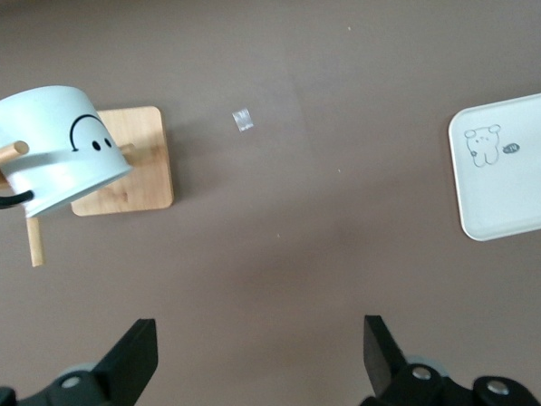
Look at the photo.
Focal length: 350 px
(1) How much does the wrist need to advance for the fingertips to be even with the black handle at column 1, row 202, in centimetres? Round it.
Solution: In the gripper's forward direction, the gap from the tips to the black handle at column 1, row 202 measures 11 centimetres.
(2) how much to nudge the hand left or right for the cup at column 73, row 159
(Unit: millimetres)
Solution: For the fingers to line up with the cup at column 73, row 159, the hand should shift 166 millimetres to the left.
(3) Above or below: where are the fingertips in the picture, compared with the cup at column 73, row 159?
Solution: The fingertips appear below the cup at column 73, row 159 in the picture.
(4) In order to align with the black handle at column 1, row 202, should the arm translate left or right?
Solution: Measured against the claw, the black handle at column 1, row 202 lies left.
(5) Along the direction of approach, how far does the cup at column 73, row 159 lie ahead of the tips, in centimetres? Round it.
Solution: Measured along the approach axis, the fingertips are short of the cup at column 73, row 159 by 13 centimetres.
